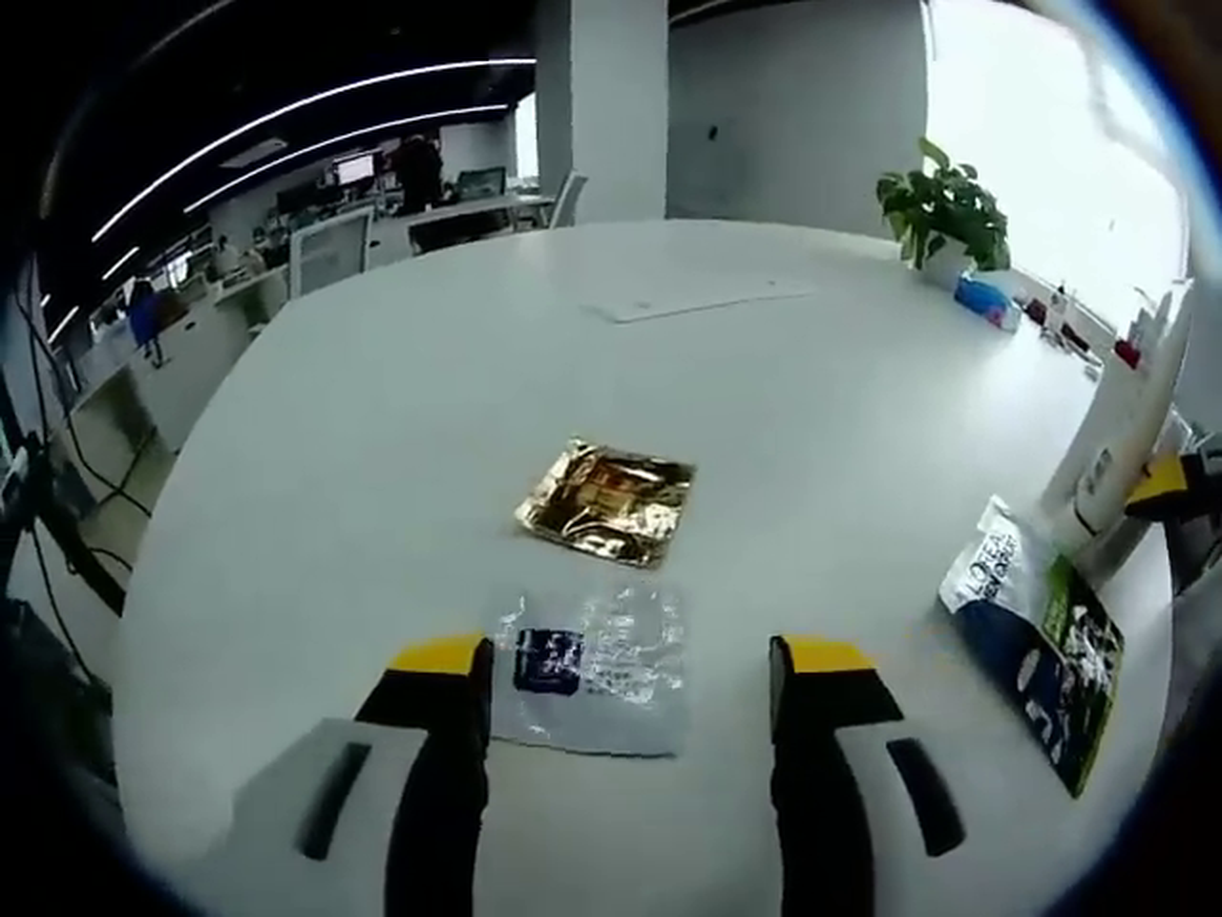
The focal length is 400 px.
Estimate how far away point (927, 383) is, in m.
0.270
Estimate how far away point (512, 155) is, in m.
4.125
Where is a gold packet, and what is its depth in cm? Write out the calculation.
Location: (608, 505)
Opposite edges: (544, 479), (679, 521)
Apparent size = sqrt((679 - 544)^2 + (521 - 479)^2) = 141 px
Actual size ≈ 6.4 cm
Depth = focal length * actual size / apparent size = 400 * 6.4 / 141 = 18.2 cm
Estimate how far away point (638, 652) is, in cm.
12.3
